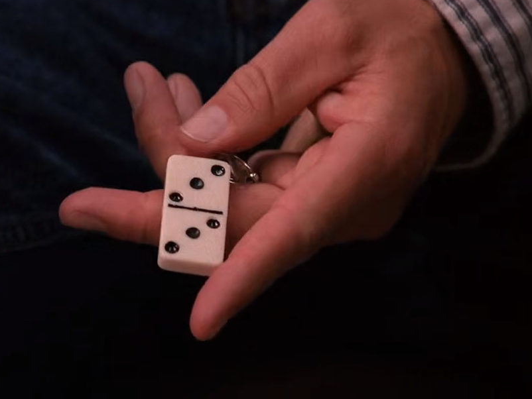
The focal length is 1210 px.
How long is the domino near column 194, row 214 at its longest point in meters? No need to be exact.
0.04 meters.
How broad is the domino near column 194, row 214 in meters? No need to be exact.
0.02 meters.
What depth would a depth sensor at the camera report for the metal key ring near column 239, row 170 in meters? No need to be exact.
0.42 meters.
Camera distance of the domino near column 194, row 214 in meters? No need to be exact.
0.39 meters.
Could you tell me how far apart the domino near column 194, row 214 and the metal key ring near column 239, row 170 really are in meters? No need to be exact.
0.04 meters.
